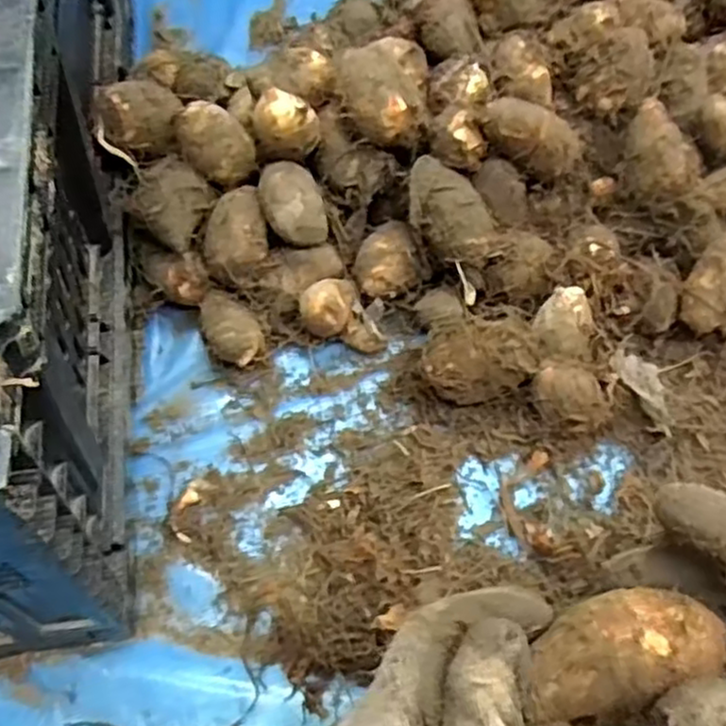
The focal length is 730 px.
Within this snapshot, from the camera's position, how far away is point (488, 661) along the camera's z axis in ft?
0.753

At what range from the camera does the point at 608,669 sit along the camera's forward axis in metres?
0.238

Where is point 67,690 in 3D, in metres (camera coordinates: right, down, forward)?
(-0.135, 0.149, 0.332)

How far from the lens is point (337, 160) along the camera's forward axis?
401 millimetres

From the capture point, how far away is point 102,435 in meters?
0.339

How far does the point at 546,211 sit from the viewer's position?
16.61 inches

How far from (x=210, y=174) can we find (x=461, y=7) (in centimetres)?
18.5

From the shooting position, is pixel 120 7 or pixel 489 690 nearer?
pixel 489 690

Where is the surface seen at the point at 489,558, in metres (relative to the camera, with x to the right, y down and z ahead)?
(0.062, 0.096, 0.358)

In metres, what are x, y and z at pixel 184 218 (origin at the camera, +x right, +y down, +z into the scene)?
(-0.095, -0.077, 0.388)

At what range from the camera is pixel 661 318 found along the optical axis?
0.397 m

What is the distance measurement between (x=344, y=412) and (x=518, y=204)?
15.2cm

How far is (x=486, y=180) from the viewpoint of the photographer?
400mm

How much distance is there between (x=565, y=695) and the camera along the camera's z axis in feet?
0.780

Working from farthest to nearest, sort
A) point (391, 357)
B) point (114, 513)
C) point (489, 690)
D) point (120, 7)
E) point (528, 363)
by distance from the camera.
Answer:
point (120, 7) > point (391, 357) > point (528, 363) > point (114, 513) > point (489, 690)

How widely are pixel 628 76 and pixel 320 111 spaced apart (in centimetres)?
16.8

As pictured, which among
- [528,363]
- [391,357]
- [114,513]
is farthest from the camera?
[391,357]

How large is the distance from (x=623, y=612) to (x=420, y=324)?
20.4 centimetres

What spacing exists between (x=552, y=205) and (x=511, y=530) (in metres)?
0.186

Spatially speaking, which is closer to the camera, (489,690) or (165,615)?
(489,690)

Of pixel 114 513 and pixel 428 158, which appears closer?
pixel 114 513

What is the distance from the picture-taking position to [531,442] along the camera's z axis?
1.267 ft

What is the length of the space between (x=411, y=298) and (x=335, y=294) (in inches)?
1.93
